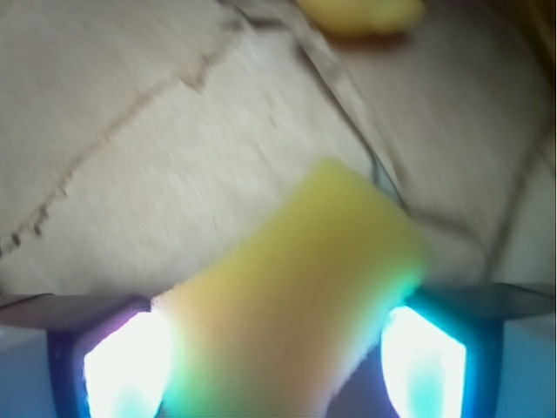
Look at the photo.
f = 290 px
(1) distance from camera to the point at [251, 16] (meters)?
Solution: It's roughly 0.072 meters from the lens.
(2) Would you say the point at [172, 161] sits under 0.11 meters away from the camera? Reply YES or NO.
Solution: YES
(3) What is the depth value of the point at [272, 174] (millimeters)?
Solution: About 72 millimeters.
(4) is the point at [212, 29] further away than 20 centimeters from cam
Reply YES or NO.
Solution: NO
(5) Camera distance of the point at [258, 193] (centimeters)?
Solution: 7.2 centimeters from the camera.
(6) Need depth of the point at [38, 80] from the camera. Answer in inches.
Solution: 2.9 inches.
